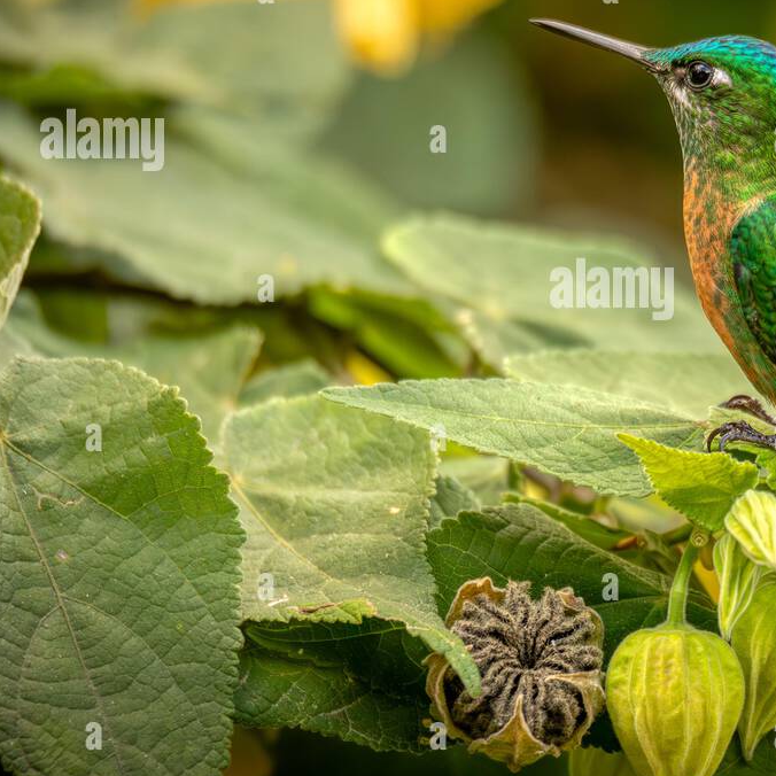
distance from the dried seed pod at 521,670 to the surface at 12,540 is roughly 65 mm
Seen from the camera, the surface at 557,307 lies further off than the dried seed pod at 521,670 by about 113 mm.
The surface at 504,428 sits 284 mm from the camera.
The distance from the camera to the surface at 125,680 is 277 mm.
